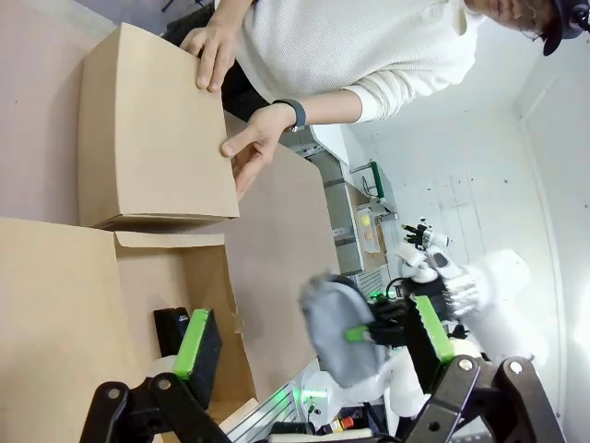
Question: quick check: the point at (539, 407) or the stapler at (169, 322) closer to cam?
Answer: The point at (539, 407)

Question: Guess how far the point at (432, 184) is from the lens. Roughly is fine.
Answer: Approx. 331 centimetres

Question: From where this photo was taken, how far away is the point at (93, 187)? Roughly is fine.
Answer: Approx. 31 centimetres

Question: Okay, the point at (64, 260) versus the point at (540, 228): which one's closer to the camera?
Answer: The point at (64, 260)

